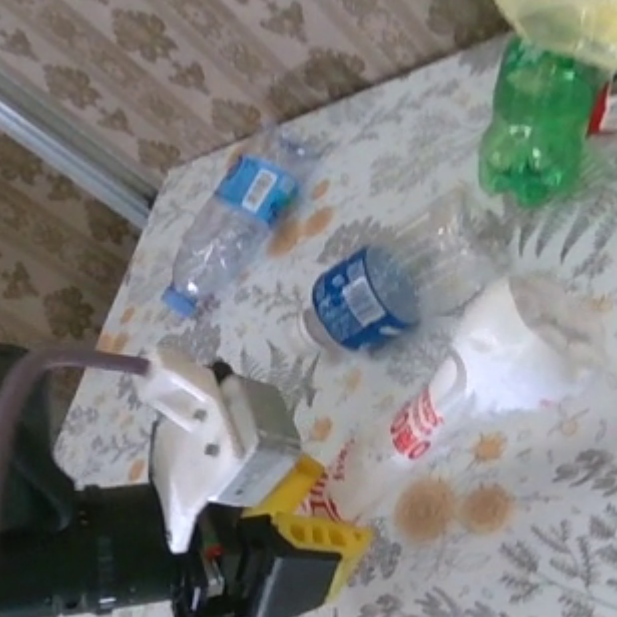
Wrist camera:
Question: Is the green bottle at (x=543, y=95)'s center x pixel coordinate less than the blue label at (x=259, y=189)'s?
Answer: No

Question: After the wrist spins the camera 360 degrees about its viewing axis, where does the green bottle at (x=543, y=95) appear, right or left?
Answer: Right

Question: In a depth image where larger numbers mean farther from the camera, which would have the larger value, the green bottle at (x=543, y=95) or the blue label at (x=259, y=189)?
Answer: The blue label

